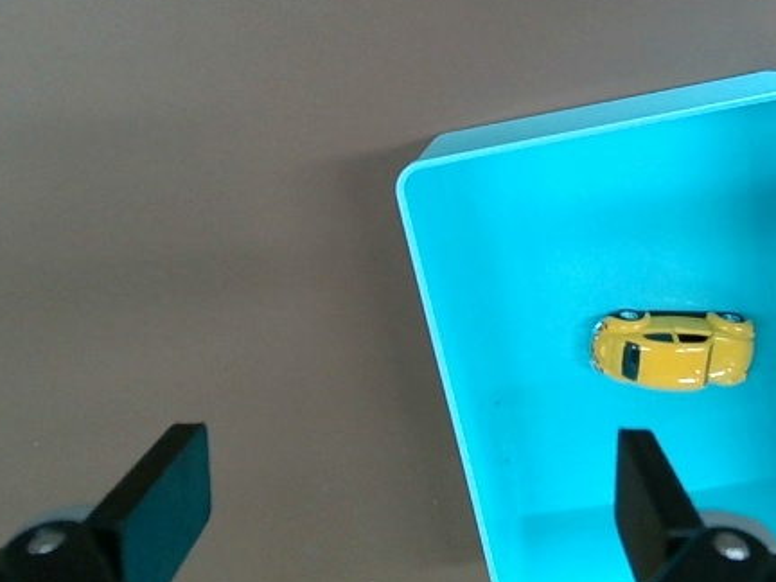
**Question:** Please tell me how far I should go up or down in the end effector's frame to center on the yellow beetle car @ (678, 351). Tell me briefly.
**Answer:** You'd move 0.074 m down.

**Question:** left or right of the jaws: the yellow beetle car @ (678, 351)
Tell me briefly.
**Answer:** Right for the yellow beetle car @ (678, 351).

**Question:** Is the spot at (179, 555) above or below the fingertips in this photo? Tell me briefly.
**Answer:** The spot at (179, 555) appears below the fingertips in the photo.

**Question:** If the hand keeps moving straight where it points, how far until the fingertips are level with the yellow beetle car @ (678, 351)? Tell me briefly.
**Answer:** 0.270 m or so.

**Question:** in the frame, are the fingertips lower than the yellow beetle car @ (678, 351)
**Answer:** Yes.

